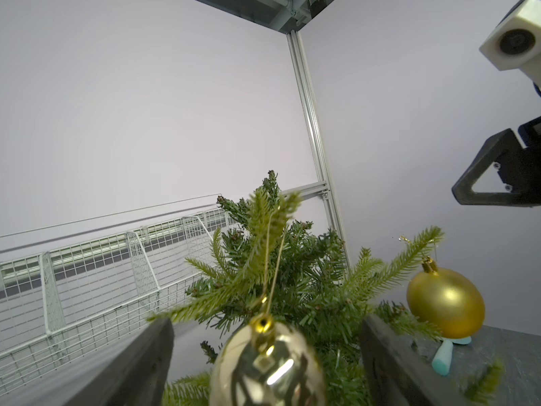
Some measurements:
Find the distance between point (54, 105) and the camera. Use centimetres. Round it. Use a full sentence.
Along the camera's viewing axis, point (54, 105) is 38 cm out.
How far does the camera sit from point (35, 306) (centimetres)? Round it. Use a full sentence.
Seen from the camera, point (35, 306) lies at a depth of 35 cm.
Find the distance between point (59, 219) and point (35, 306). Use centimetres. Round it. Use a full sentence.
The distance separating point (59, 219) and point (35, 306) is roughly 13 cm.
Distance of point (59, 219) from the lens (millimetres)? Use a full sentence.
Point (59, 219) has a depth from the camera of 370 mm.
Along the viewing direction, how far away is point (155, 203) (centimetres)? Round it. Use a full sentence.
The range from the camera to point (155, 203) is 47 cm.
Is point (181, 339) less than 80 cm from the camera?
Yes
